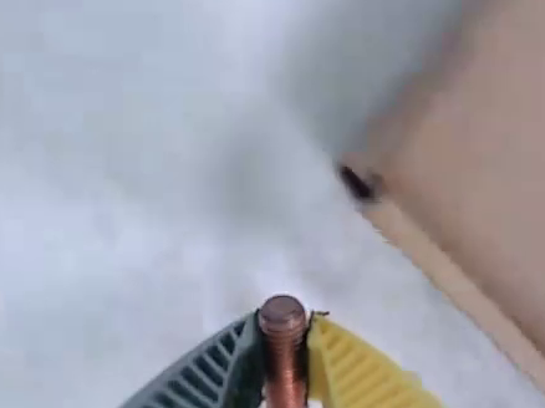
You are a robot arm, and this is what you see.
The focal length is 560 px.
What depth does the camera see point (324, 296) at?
160 mm
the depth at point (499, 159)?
167 mm
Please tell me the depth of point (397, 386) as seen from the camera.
99 mm
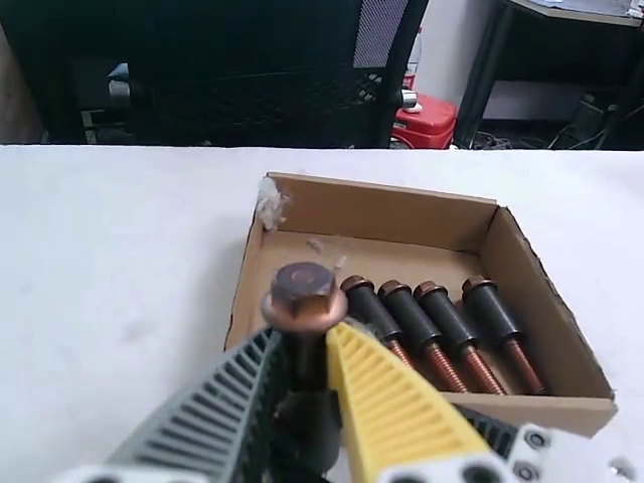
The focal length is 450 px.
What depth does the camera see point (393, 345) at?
232 mm
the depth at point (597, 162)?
463 mm
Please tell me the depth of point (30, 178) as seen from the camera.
299 mm
